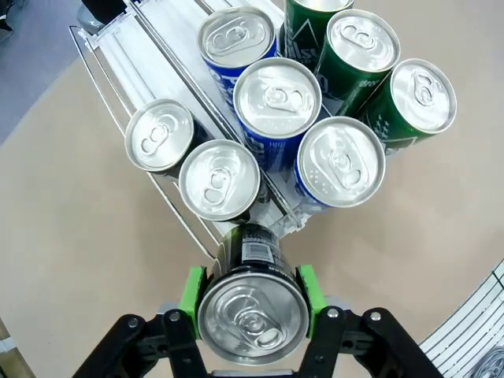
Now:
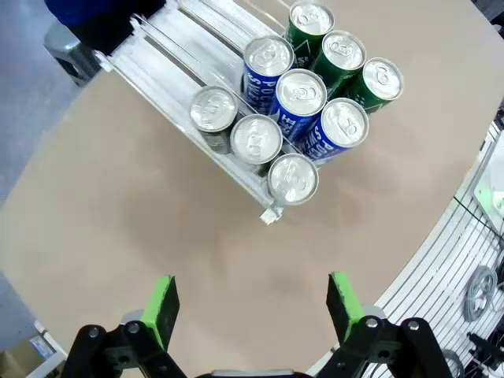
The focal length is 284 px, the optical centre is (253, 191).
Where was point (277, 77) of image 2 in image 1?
[241, 69]
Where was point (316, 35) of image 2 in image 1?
[322, 12]
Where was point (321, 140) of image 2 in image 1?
[300, 184]
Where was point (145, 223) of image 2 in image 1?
[94, 234]
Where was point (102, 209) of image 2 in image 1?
[57, 207]
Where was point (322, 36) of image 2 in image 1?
[331, 14]
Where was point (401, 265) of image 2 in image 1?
hidden
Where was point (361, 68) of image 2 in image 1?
[389, 73]
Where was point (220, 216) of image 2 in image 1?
[175, 247]
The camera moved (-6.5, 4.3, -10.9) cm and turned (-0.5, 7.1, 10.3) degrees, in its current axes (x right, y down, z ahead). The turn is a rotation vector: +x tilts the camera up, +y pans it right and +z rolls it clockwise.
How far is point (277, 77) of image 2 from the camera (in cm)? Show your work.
Same point in image 1: (241, 69)
Lens distortion: too large to triangulate
Estimated depth ≈ 27.3 cm
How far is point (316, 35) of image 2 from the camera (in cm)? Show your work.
Same point in image 1: (322, 12)
Lens distortion: too large to triangulate
Estimated depth ≈ 27.3 cm
